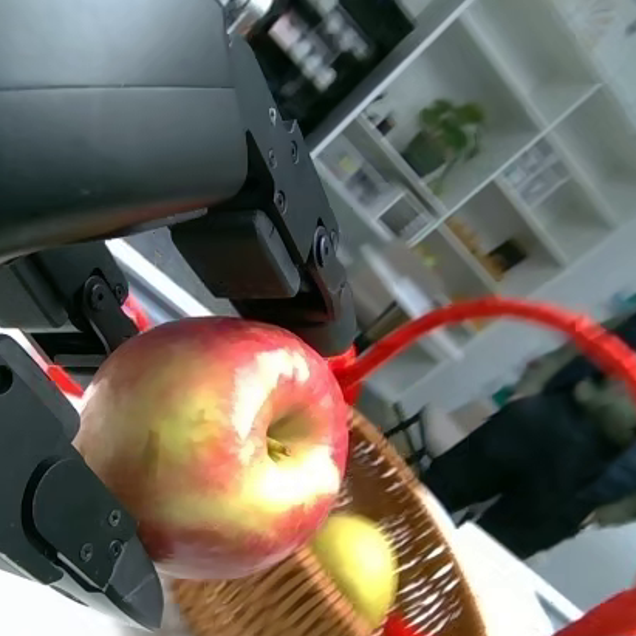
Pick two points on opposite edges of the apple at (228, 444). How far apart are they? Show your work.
Physical size ≈ 6.1 cm
Endpoints: (150, 329), (298, 547)
Size in pixels = √((298 − 150)² + (547 − 329)²) = 263 px
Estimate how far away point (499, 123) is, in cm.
365.6
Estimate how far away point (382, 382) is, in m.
4.14
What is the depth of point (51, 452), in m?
0.10
